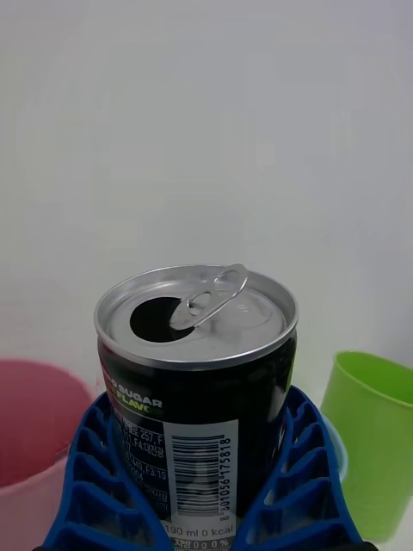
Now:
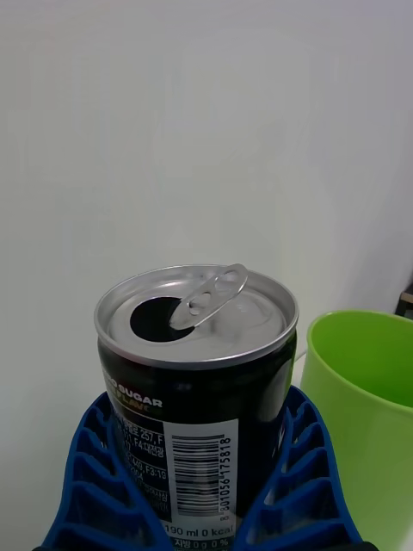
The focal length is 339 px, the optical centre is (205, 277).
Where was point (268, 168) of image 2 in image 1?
[322, 247]
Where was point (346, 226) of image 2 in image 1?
[376, 304]
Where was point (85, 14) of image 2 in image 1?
[247, 161]
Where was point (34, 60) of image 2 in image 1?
[223, 178]
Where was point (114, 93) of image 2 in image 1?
[250, 195]
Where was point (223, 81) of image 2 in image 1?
[303, 195]
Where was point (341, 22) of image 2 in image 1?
[380, 170]
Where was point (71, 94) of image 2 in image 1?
[233, 193]
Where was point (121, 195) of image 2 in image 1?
[240, 244]
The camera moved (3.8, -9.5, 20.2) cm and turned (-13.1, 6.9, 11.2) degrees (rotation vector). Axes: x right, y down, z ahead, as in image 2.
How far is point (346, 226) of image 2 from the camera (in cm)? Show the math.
In image 1: (376, 304)
Lens distortion: small
With the camera's turn undone = (376, 304) rotated by (13.1, -6.9, -11.2) degrees = (325, 198)
Shift in y = 198 - 226 = -28 px
Pixels from centre = 198 - 277 = -79 px
Depth = (focal length * move down - pixels from centre * move ahead) / shift = (339 * (-9.5) - (-79) * 20.2) / (-28) = (-3220.5 - (-1595.8)) / (-28) = -1624.7 / (-28) = 58.0 cm
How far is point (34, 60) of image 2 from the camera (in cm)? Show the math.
In image 1: (223, 178)
Lens distortion: small
With the camera's turn undone = (223, 178) rotated by (13.1, -6.9, -11.2) degrees = (152, 88)
Shift in x = 152 - 34 = 118 px
Pixels from centre = 152 - 205 = -53 px
Depth = (focal length * move right - pixels from centre * move ahead) / shift = (339 * 3.8 - (-53) * 20.2) / 118 = (1288.2 - (-1070.6)) / 118 = 2358.8 / 118 = 20.0 cm
